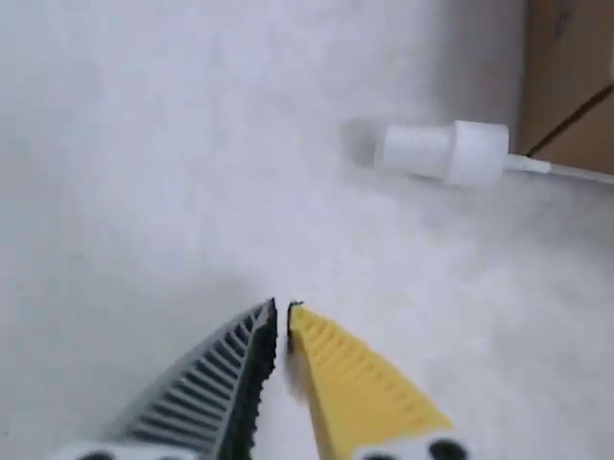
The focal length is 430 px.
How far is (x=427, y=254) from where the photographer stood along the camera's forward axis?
0.156m

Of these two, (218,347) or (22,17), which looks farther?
(22,17)

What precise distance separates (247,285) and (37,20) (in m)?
0.140

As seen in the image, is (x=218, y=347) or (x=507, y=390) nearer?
(x=218, y=347)

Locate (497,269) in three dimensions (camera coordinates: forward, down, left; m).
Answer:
(0.154, 0.014, -0.067)

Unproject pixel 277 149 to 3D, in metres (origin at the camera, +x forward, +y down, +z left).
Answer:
(0.165, -0.031, 0.012)

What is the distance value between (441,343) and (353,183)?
0.212 ft

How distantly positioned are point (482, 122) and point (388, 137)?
0.039 m

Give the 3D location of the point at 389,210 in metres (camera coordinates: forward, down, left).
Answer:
(0.159, -0.008, -0.030)

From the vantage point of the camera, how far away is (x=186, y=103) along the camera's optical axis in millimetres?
169

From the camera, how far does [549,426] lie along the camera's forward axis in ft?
0.471

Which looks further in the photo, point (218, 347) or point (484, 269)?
point (484, 269)

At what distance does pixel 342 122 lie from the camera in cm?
16.7

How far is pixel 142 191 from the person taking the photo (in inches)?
6.31

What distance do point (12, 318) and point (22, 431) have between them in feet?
0.122

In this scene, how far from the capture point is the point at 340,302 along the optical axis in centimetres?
15.2

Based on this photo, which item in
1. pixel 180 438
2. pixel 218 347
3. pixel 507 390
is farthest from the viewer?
pixel 507 390

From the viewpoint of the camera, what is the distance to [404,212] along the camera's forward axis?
6.27 inches

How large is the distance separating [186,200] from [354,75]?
3.23 inches

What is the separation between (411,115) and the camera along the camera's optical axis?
16.8 cm

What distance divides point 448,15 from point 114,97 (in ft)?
0.453

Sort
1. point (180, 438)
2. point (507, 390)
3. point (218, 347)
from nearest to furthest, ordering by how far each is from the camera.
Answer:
point (180, 438)
point (218, 347)
point (507, 390)

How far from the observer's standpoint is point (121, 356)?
5.77 inches
